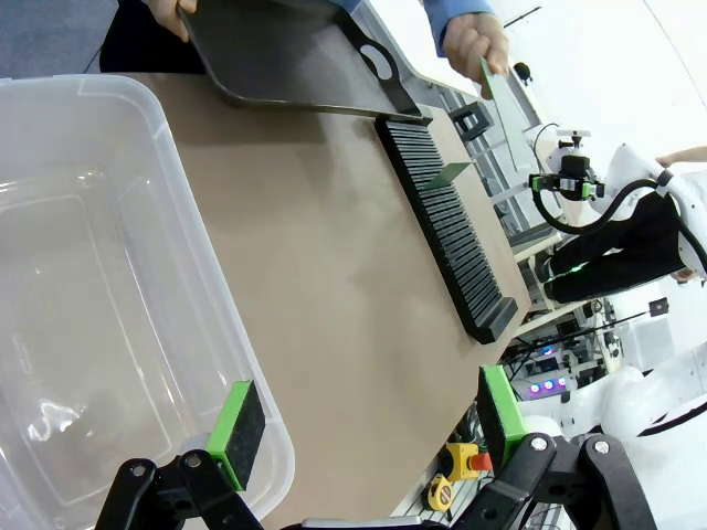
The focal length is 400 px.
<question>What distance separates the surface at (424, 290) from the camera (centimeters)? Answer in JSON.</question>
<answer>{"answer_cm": 64.9}</answer>
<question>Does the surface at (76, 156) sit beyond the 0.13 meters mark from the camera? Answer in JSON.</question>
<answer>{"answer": true}</answer>
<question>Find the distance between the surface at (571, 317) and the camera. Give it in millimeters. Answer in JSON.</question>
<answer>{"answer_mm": 2302}</answer>
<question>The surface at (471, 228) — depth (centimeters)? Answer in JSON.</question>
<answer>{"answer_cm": 82.6}</answer>
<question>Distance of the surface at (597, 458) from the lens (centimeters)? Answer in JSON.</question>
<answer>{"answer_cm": 8.1}</answer>
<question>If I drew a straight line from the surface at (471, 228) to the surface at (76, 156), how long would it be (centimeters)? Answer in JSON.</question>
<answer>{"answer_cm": 73.4}</answer>
